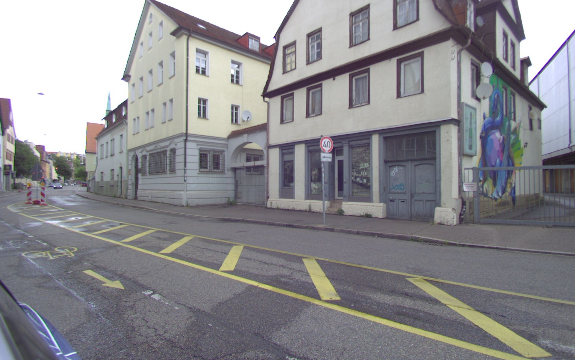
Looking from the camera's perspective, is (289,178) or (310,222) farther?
(289,178)

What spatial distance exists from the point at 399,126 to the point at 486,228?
4581 mm

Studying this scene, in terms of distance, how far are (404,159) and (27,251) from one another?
11955 millimetres

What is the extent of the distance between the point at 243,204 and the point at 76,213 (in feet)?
31.6

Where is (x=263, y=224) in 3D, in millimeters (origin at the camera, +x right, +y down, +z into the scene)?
(-791, 1754, 11924)

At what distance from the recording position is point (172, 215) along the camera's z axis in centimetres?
1580

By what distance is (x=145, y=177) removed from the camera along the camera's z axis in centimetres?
2402

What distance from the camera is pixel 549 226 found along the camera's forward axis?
9.90m

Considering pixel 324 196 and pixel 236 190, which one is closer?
pixel 324 196

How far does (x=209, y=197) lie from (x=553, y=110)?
41.6 m

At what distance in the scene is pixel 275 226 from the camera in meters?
11.6

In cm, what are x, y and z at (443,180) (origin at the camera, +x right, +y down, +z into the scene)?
(572, 6, 1067)

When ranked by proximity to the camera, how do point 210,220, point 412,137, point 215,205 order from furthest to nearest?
point 215,205, point 210,220, point 412,137

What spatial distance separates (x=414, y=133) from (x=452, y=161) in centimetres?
180

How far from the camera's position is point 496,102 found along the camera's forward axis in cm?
1399

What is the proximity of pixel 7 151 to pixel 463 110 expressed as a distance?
6058 cm

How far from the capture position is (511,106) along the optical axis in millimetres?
15715

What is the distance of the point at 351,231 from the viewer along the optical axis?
9.75 metres

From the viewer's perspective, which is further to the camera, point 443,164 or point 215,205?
point 215,205

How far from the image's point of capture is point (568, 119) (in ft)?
104

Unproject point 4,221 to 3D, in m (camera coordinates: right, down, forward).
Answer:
(-11.58, 1.70, 12.40)

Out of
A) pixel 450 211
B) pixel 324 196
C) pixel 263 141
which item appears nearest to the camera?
pixel 450 211

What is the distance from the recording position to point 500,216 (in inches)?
493
